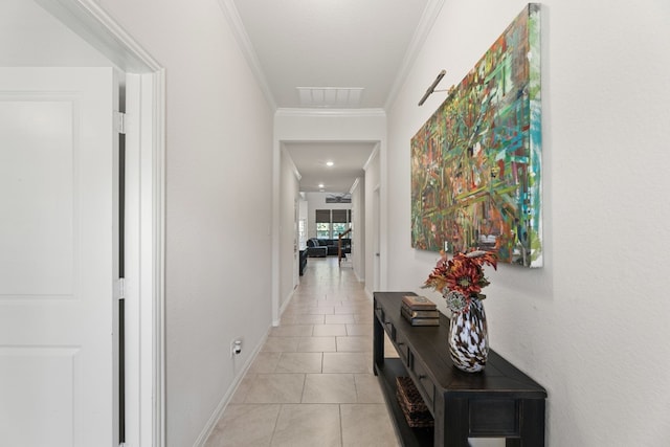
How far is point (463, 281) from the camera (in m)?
1.09
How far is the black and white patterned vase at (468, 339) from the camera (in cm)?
107.1
